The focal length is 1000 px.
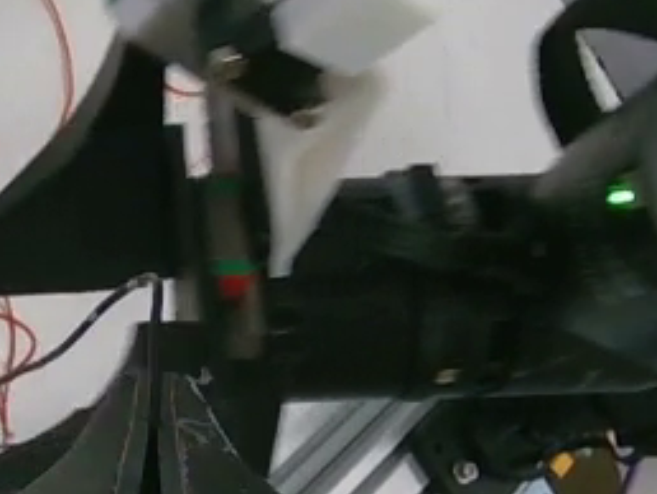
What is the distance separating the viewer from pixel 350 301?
0.750 feet

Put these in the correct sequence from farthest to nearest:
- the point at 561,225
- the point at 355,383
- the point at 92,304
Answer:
1. the point at 92,304
2. the point at 355,383
3. the point at 561,225

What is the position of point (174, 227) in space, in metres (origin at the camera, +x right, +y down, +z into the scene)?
(-0.045, -0.005, 0.286)

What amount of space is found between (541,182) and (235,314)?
0.263 ft

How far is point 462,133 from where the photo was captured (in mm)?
672

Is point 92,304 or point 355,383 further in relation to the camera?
point 92,304

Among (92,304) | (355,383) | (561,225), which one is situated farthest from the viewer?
(92,304)

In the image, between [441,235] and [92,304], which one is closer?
[441,235]

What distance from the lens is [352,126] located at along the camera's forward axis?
0.191 m

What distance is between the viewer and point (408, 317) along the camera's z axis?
0.766 ft

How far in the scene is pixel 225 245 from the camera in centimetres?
20.6

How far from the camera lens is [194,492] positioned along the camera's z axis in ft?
0.305

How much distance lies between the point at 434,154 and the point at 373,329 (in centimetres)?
43.1

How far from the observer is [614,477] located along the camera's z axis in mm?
667

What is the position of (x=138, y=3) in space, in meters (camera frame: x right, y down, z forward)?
(-0.033, -0.042, 0.171)

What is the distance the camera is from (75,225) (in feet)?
0.942

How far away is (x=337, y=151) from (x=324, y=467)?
14.74 inches

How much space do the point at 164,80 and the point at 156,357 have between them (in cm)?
9.3

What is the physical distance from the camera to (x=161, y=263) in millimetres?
305

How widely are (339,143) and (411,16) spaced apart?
0.035 meters

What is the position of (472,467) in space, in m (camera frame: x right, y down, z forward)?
(0.081, 0.127, 0.592)

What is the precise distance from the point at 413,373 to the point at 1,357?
0.266 metres
